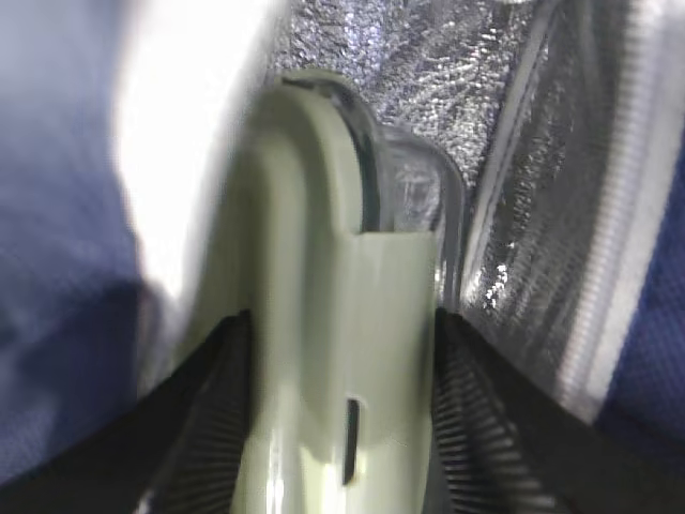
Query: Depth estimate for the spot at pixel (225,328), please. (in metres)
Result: 0.107 metres
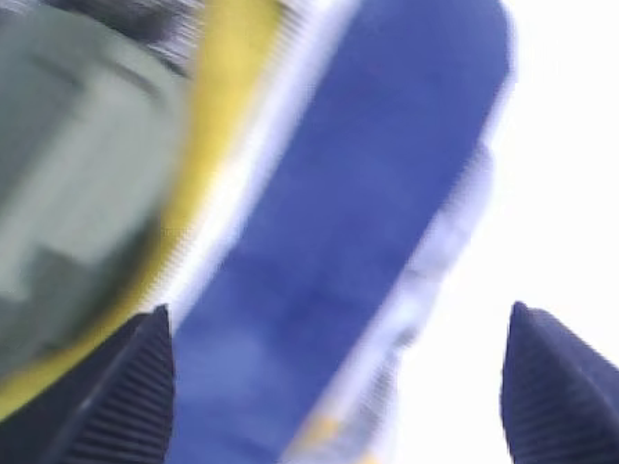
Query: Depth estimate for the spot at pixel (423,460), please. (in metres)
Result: 0.310 metres
